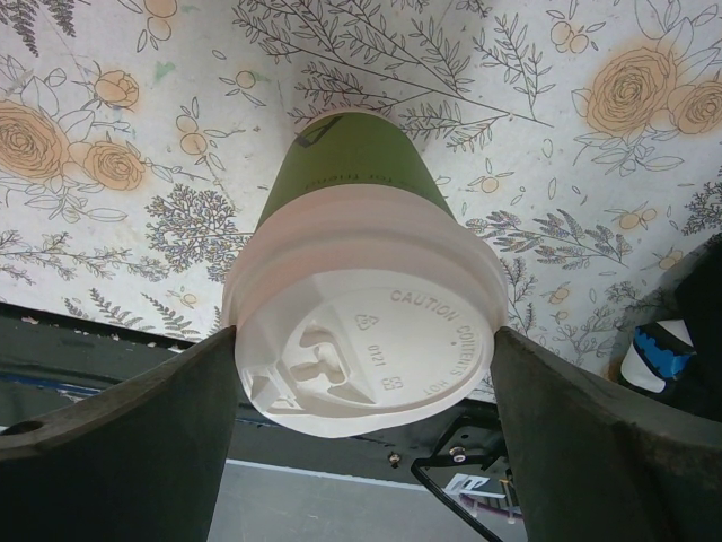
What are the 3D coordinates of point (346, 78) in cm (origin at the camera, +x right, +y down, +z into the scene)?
(-0.6, -8.7, 22.1)

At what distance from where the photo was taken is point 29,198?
9.94 inches

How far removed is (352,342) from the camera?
0.439 feet

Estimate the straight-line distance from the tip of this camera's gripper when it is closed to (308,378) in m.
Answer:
0.02

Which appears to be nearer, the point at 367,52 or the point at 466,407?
the point at 367,52

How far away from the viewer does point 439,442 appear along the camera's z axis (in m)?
0.40

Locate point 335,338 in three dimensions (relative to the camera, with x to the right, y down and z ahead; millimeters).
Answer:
(-7, 18, 133)

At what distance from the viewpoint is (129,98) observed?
22.4 centimetres

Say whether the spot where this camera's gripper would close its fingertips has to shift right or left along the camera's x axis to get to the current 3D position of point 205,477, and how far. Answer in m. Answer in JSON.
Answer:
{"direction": "left", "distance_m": 0.038}

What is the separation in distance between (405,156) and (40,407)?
1.087 ft

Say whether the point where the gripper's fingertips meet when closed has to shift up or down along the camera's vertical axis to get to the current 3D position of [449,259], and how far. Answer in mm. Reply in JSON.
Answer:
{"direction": "up", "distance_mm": 23}

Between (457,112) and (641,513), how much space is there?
201mm

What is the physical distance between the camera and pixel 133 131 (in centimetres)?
23.3

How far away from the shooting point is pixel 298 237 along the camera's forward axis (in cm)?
13.0

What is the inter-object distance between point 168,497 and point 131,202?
0.20 metres

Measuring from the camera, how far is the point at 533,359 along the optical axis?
0.366 ft

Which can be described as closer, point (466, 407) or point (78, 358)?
point (78, 358)

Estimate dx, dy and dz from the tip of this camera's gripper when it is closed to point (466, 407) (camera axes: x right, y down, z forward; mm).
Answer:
(81, 87, 232)

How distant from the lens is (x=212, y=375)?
11.9 cm

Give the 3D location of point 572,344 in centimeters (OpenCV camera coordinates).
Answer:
(15.0, 5.2, 34.2)

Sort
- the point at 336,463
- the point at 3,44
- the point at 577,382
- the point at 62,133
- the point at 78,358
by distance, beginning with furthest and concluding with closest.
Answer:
the point at 336,463 → the point at 78,358 → the point at 62,133 → the point at 3,44 → the point at 577,382

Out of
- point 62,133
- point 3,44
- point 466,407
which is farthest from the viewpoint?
point 466,407

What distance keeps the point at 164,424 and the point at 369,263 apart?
0.06m

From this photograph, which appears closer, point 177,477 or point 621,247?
point 177,477

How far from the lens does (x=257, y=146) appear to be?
0.24m

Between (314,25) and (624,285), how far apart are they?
242mm

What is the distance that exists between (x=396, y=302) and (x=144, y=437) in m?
0.07
